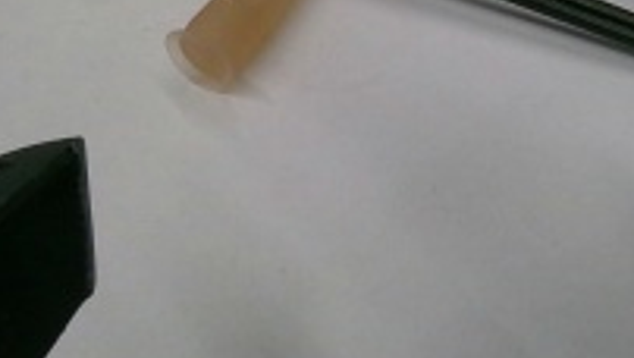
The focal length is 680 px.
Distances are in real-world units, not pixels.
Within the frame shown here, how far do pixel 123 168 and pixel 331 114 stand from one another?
5.4 cm

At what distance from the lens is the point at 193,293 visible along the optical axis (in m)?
0.152

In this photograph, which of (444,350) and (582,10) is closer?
(444,350)

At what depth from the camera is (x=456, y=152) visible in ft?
0.534

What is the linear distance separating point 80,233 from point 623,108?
0.431ft

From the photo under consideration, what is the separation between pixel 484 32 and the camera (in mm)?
184

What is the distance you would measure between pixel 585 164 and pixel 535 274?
3.1cm

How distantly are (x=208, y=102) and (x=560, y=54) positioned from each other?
9.4cm

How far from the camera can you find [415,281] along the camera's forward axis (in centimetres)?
14.6

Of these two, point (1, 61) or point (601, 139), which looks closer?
point (601, 139)

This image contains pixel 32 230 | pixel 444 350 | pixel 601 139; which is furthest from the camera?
pixel 601 139

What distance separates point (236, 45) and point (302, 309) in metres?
0.075

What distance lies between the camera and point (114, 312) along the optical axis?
15.2 centimetres

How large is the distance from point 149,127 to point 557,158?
0.340ft

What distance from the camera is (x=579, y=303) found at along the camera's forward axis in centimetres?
13.8

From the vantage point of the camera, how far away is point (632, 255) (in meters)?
0.142

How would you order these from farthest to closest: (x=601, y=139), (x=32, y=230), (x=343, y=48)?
(x=343, y=48) > (x=601, y=139) > (x=32, y=230)

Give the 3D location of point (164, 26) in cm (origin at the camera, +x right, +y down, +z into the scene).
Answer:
(-4.6, -4.6, 20.4)

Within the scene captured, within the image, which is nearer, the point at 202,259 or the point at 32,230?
the point at 32,230

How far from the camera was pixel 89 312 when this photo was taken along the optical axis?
153mm

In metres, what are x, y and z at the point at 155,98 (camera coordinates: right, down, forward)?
(-0.044, -0.022, 0.187)

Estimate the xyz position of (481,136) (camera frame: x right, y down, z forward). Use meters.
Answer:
(0.040, -0.010, 0.164)

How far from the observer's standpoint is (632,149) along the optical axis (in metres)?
0.156
